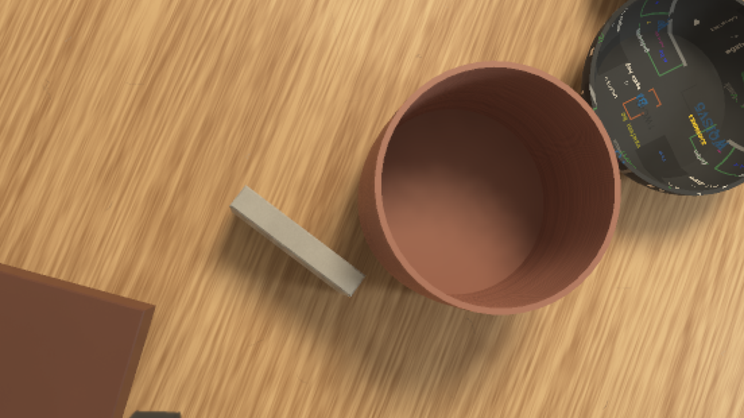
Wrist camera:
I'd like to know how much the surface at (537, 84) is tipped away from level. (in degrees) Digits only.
89

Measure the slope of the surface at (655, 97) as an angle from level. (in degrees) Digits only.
0

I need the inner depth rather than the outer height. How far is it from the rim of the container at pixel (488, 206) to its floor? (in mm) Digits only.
67

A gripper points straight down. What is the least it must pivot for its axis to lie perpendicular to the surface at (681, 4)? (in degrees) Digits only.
63

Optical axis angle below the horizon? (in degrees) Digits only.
79

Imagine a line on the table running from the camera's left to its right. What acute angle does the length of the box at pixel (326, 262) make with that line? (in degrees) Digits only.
37

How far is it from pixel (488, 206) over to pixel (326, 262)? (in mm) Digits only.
103

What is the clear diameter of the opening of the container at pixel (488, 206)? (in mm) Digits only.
106

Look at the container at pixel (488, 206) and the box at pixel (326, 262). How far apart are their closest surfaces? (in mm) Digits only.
12

